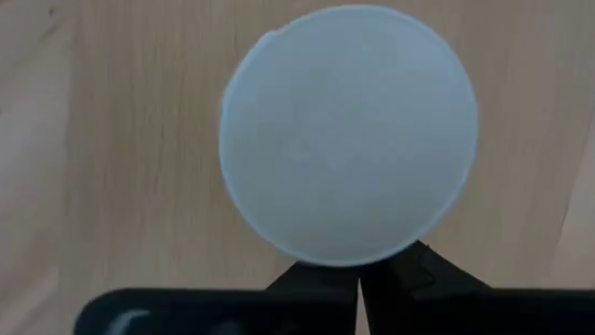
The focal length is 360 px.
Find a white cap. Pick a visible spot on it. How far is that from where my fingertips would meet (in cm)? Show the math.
Where the fingertips would meet: at (362, 225), depth ~ 11.0 cm
White cap: at (350, 122), depth ~ 6.4 cm
Forward = object depth - fingertip depth = 6.4 - 11.0 = -4.6 cm
Right of the fingertips ~ -0.6 cm
Down from the fingertips ~ -2.6 cm
Total distance = sqrt(forward**2 + right**2 + down**2) = sqrt((-4.6)**2 + (-0.6)**2 + (-2.6)**2) = 5.3 cm
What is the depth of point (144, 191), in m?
0.118
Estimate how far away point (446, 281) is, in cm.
6.2
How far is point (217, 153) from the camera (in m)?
0.120
